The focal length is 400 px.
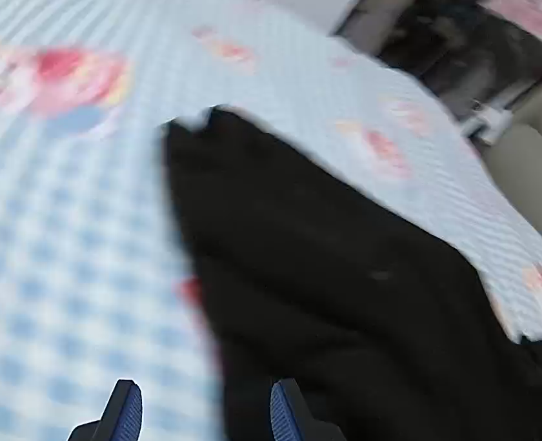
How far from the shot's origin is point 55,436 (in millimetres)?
145

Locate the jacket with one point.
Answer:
(341, 272)

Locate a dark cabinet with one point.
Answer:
(482, 20)

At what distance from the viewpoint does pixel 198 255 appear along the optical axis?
274mm

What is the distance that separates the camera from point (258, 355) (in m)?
0.238

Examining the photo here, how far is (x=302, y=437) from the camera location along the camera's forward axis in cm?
8.3

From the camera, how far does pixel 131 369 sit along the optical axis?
7.65 inches
